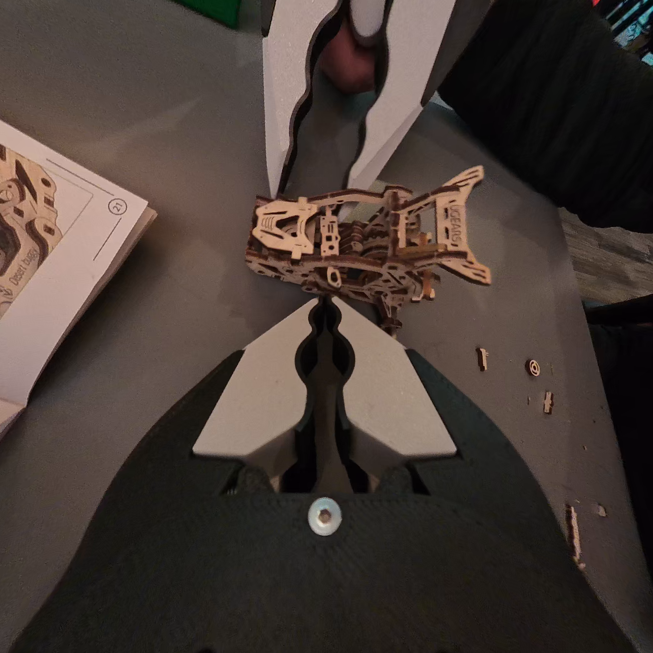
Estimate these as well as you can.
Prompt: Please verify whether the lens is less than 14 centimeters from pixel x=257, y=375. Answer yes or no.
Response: Yes

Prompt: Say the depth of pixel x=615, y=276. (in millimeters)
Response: Close to 1933 millimeters.

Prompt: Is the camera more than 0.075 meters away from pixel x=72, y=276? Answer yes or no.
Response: Yes

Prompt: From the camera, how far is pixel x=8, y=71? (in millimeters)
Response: Close to 120 millimeters.

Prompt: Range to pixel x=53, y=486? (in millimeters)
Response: 98 millimeters.

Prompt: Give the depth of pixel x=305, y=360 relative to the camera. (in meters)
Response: 0.102 meters.

